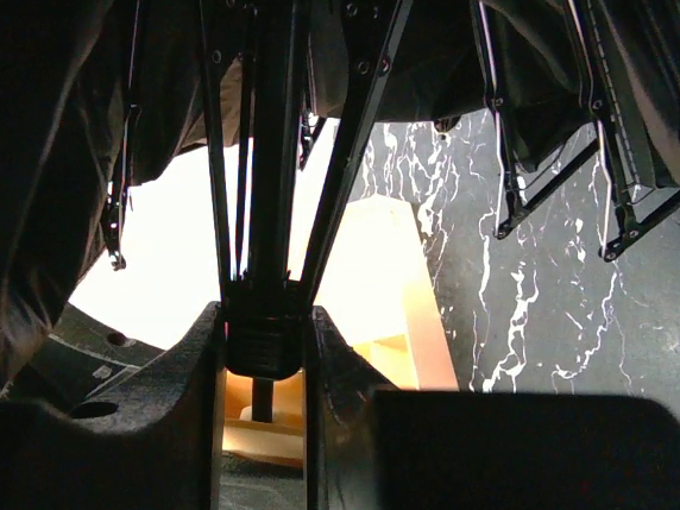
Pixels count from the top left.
dist the spot at pixel column 285, row 139 to the spot at pixel column 134, row 24 (meters):
0.044
camera depth of the spot at pixel column 364, row 187 (meters):
0.679
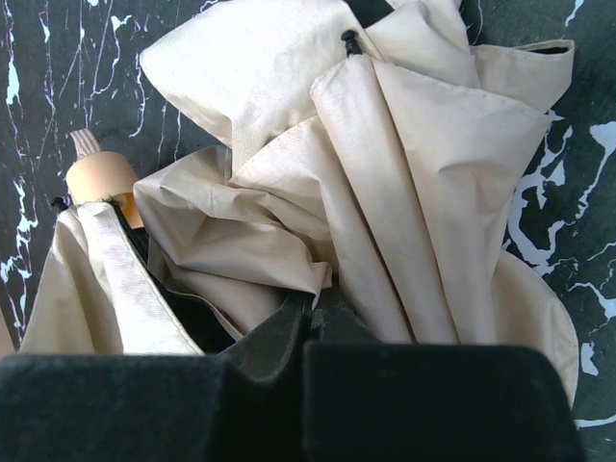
dist the spot at pixel column 290, row 137 to the spot at pixel column 319, row 268 (meters):
0.040
camera depth of the spot at pixel column 211, row 362 (meters):
0.034
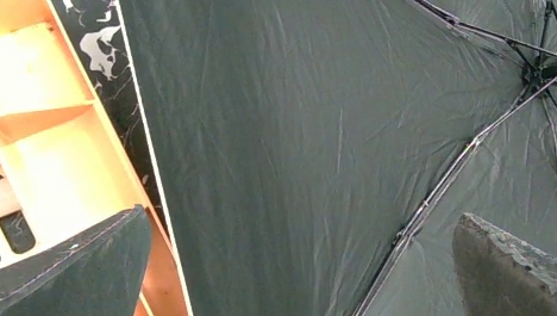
dist the spot at pixel column 401, row 160 to the spot at pixel column 221, row 303 (meters):
0.242
camera depth of the spot at pixel column 112, row 115 (meters):
0.395
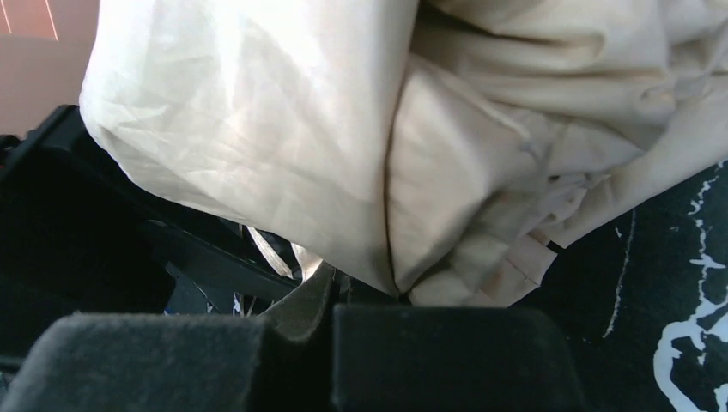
dist the spot at pixel column 261, row 118 to the spot at pixel column 109, row 75 (meters):
0.048
camera depth of the spot at pixel column 261, row 118 (meters):
0.088
